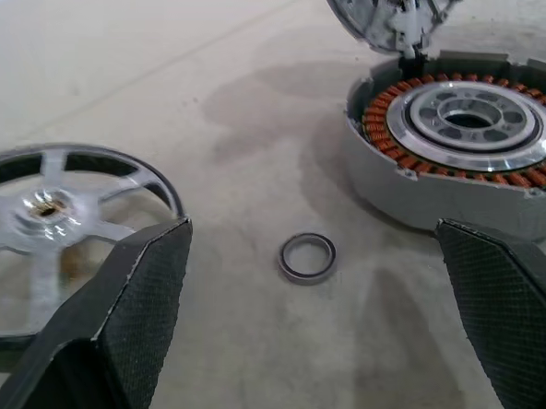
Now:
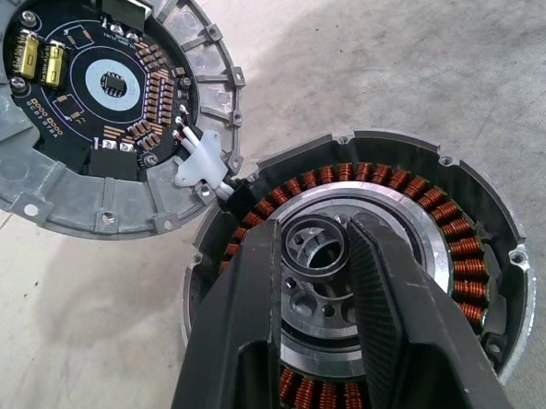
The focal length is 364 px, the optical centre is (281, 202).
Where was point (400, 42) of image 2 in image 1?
[533, 52]
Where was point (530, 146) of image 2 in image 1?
out of view
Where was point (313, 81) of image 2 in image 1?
hidden
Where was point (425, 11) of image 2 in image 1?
out of view
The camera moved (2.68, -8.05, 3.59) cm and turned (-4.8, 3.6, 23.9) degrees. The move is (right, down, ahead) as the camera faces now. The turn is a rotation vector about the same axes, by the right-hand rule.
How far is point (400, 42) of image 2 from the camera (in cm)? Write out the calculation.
In image 1: (533, 52)
Lens distortion: too large to triangulate
Estimated depth ≈ 17.4 cm
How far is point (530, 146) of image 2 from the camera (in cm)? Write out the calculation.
In image 1: out of view, so can't triangulate
Estimated depth ≈ 12.3 cm
